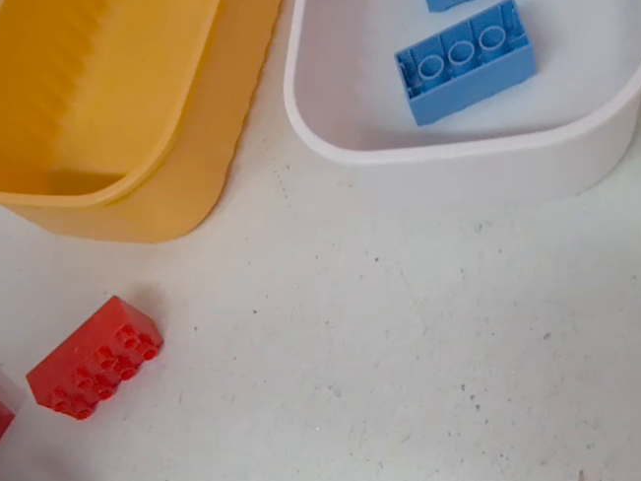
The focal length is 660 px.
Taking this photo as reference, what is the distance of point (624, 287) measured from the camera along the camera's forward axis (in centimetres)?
28.4

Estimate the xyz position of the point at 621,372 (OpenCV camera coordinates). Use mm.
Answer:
(129, 53, 268)

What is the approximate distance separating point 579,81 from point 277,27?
0.193 m

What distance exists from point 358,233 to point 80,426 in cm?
18.4

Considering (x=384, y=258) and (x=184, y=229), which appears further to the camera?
(x=184, y=229)

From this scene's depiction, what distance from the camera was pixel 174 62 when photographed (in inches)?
18.25

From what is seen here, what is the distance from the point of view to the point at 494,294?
12.11 inches

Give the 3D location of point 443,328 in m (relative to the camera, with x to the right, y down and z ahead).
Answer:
(0.059, 0.041, 0.310)

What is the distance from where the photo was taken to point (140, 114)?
1.492 feet

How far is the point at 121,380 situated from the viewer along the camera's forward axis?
14.62 inches

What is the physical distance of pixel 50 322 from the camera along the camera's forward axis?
0.412m

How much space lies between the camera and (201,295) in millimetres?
377

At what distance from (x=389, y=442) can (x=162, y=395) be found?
0.132m

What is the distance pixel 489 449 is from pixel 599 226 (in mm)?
110

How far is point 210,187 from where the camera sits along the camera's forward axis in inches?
15.10

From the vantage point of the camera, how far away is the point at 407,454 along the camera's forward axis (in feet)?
0.950

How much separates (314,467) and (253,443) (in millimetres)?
36

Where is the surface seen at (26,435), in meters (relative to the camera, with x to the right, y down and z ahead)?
(-0.167, 0.107, 0.383)

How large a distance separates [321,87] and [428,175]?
0.265 feet
